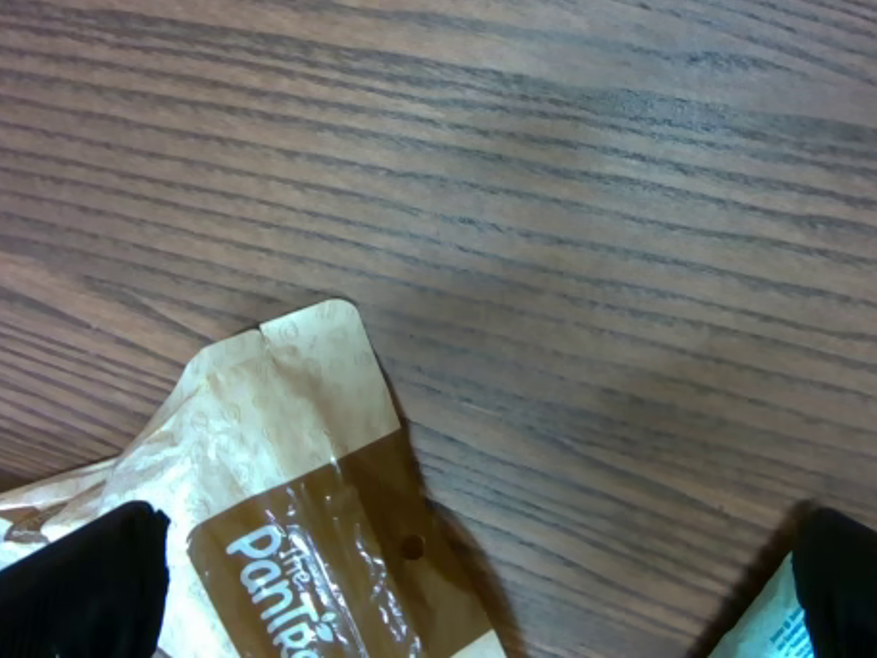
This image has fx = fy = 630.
Query: how much left or right till im lined up with the packet near x=316, y=572
Give it in inches. Round it.
Result: left 2 inches
Query: How far away from the viewer does the packet near x=316, y=572 sit in inches? Round it.
Result: 7 inches
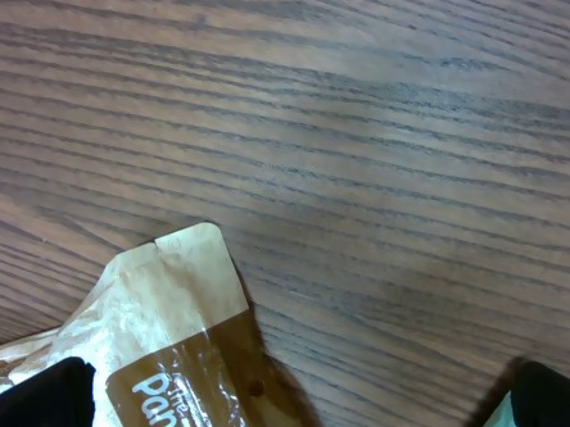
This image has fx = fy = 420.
Query: how much left or right till im lined up with the packet near x=193, y=405
Give it in inches. Round it.
Result: left 2 inches
Query: How far away from the viewer does the packet near x=193, y=405 sit in inches? Round it.
Result: 7 inches
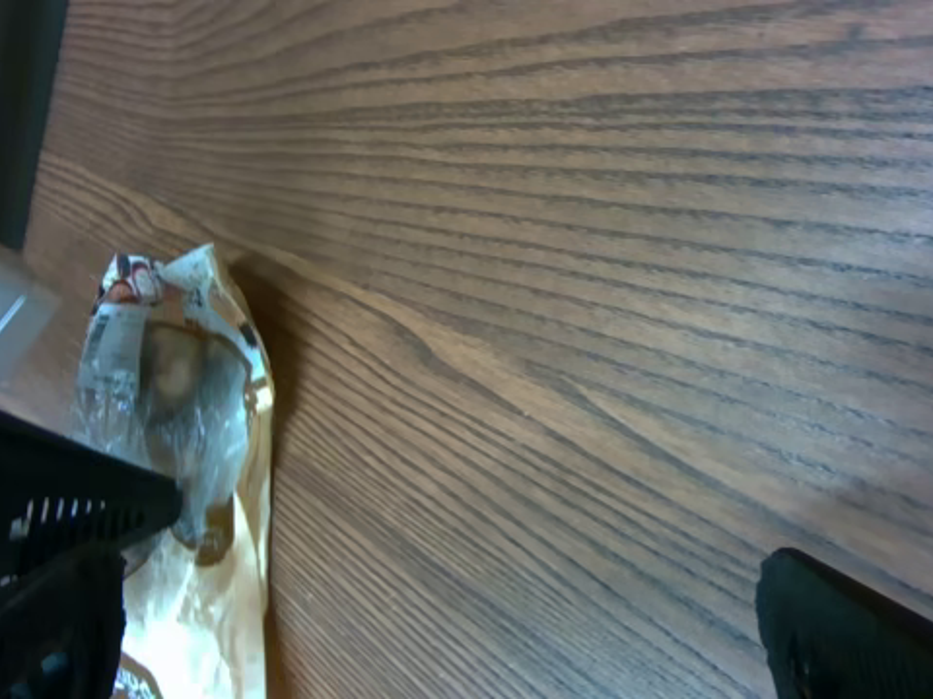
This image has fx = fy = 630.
Query: how much left or right till im lined up with the packet
Give it in inches. Round it.
Result: left 5 inches
Query: How far away from the viewer does the white label near x=115, y=336 sit in inches? Round it.
Result: 10 inches
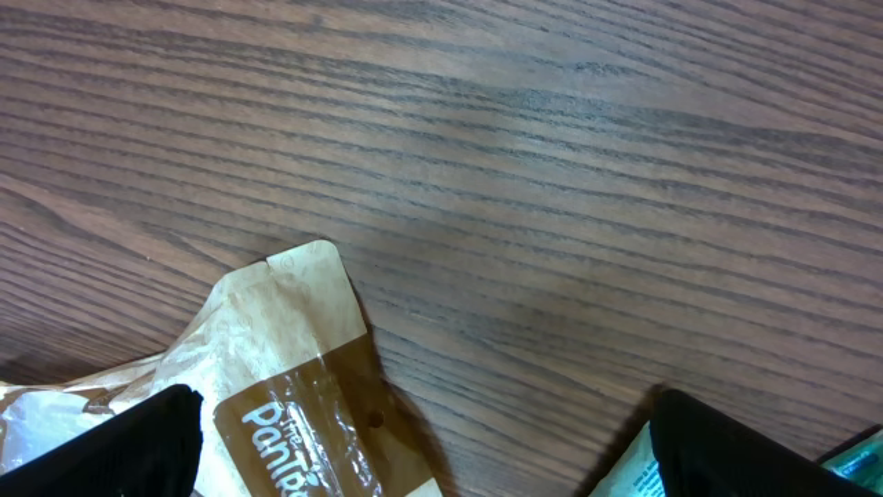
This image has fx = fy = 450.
Query: how much left or right till im lined up with the packet near x=305, y=428
Give it in inches. Round it.
Result: left 2 inches
Query: How far away from the viewer does the packet near x=305, y=428 sit in inches? Round it.
Result: 7 inches
